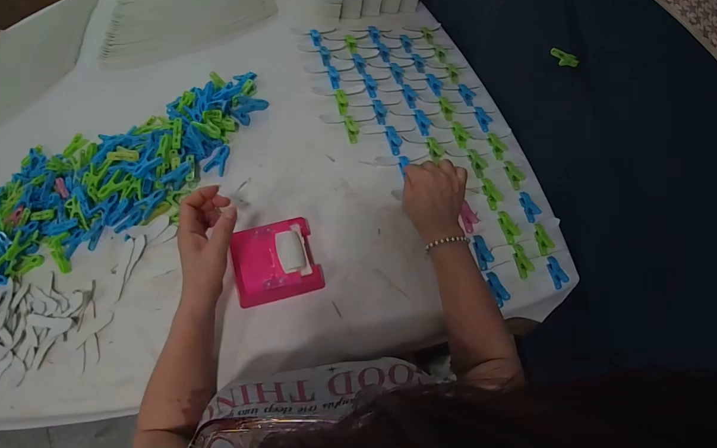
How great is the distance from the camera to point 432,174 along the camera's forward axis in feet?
1.555

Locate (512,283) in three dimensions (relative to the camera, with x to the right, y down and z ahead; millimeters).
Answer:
(240, 87, 527)

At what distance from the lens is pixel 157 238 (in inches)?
18.27

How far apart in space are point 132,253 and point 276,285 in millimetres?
223

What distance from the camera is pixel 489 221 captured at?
1.820 ft

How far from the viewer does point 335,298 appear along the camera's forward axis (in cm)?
47.8

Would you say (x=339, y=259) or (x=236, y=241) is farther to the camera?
(x=339, y=259)

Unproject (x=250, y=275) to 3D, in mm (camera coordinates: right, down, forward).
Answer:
(-134, 63, 438)

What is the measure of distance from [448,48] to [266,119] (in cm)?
42.0

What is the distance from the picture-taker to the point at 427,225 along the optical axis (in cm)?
46.8

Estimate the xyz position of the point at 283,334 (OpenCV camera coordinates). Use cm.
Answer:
(-9.5, 14.2, 44.7)

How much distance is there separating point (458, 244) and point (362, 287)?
0.463ft

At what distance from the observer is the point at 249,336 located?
0.441 m

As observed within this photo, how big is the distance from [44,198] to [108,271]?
0.608 ft

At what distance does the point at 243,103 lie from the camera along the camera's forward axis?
1.871 feet

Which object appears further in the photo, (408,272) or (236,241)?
(408,272)

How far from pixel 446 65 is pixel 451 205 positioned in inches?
14.80

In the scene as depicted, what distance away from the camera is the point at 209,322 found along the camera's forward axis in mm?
382

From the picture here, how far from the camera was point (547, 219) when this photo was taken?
22.99 inches

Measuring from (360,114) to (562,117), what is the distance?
1.210ft
